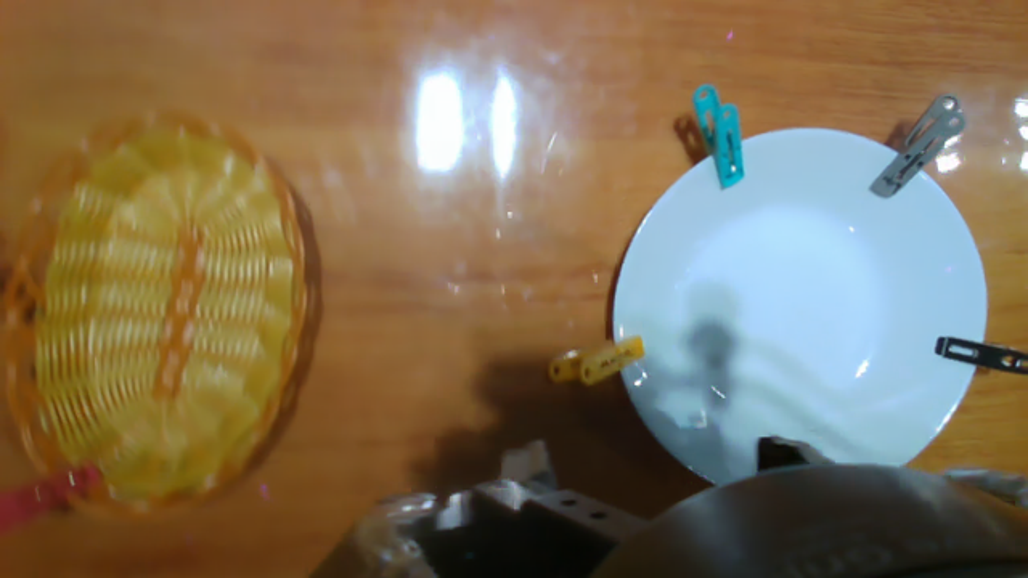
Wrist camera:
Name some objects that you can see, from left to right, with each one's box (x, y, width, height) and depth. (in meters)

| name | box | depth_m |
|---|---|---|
| red clothespin | [0, 466, 101, 69] | 0.365 |
| yellow wicker basket | [3, 114, 304, 400] | 0.406 |
| yellow clothespin | [549, 337, 95, 48] | 0.365 |
| white plate | [614, 128, 372, 355] | 0.423 |
| teal clothespin | [694, 85, 50, 103] | 0.354 |
| gray clothespin | [871, 95, 94, 102] | 0.362 |
| black clothespin | [935, 337, 93, 37] | 0.393 |

